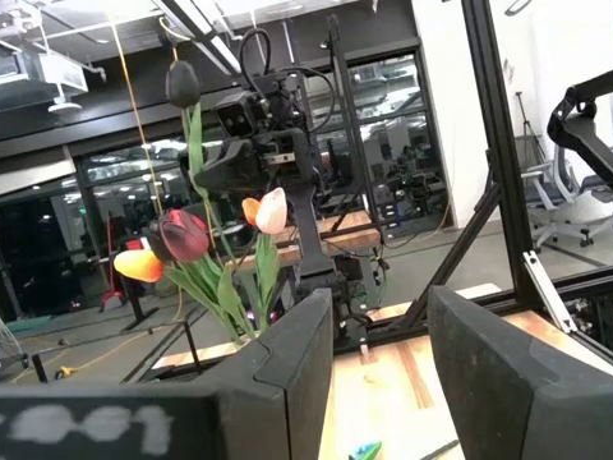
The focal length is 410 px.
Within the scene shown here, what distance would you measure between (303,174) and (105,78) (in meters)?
4.907

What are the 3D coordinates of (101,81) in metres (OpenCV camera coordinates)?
(-2.178, -1.592, 4.639)

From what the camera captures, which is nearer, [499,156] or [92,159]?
[499,156]

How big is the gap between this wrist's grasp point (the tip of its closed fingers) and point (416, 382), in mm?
530

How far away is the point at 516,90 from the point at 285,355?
15.227 feet

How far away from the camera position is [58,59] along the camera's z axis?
4.233 meters

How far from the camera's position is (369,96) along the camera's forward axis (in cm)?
466.5

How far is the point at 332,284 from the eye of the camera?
700mm

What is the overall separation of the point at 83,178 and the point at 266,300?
194.47 inches

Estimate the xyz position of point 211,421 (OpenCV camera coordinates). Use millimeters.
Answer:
(-8, 16, 36)

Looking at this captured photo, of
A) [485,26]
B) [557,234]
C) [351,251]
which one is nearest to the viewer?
[485,26]

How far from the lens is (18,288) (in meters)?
4.836

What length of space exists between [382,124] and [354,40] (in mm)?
982

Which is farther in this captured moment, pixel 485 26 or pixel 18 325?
pixel 18 325

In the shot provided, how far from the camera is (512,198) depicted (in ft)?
2.207

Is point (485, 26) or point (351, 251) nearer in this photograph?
point (485, 26)

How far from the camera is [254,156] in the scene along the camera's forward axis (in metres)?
0.495

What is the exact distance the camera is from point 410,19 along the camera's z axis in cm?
446.3

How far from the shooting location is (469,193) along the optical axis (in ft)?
14.582

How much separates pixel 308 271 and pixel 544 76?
12.902ft

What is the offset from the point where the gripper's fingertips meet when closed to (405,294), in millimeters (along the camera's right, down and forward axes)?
(737, 472, 2985)

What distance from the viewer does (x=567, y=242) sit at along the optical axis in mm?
3555

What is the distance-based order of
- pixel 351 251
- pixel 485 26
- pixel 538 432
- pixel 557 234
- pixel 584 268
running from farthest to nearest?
1. pixel 557 234
2. pixel 584 268
3. pixel 351 251
4. pixel 485 26
5. pixel 538 432

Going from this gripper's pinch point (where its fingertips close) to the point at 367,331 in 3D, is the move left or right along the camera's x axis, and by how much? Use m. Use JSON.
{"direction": "right", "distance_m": 0.093}

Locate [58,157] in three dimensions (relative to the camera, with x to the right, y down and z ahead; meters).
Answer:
(-2.687, -0.784, 4.755)

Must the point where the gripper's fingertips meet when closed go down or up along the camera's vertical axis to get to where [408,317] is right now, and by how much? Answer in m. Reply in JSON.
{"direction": "down", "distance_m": 0.138}

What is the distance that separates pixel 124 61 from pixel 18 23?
3.698ft
